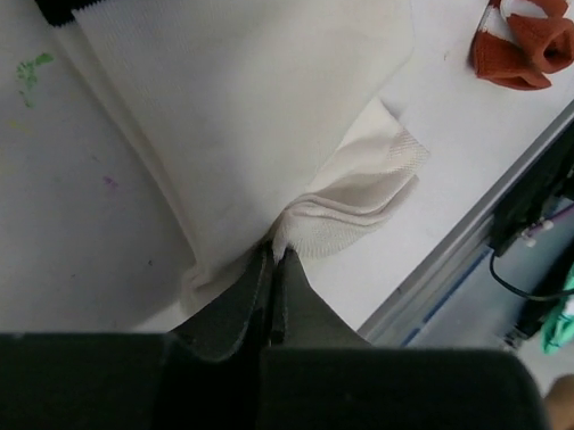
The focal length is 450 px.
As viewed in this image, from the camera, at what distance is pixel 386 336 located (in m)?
0.297

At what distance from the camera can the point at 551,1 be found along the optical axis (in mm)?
184

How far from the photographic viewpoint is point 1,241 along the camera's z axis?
0.305 ft

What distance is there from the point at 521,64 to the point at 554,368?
28.55 inches

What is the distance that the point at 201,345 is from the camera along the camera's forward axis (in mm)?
72

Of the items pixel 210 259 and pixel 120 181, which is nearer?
pixel 120 181

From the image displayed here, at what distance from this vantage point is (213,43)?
9.8 centimetres

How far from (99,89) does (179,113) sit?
0.018m

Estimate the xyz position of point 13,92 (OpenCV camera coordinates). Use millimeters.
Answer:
(-49, -22, 80)

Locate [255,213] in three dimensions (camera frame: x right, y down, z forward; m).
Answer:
(-0.009, -0.001, 0.129)

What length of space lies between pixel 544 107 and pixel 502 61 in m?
0.126

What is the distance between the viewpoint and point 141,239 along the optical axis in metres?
0.118

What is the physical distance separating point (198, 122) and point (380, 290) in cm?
17.6

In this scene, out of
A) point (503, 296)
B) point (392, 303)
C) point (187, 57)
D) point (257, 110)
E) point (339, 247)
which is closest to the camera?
point (187, 57)

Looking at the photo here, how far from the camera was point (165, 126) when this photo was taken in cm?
10.0

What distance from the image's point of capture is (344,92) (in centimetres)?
13.2

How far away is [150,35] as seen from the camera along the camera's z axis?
87mm

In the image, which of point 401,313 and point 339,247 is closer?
point 339,247

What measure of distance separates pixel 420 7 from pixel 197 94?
0.086m

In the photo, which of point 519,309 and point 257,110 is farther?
point 519,309

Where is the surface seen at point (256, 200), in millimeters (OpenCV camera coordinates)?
(-9, -4, 128)

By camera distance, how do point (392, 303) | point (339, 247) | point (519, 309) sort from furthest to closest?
point (519, 309)
point (392, 303)
point (339, 247)

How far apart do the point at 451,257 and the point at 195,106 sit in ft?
0.813
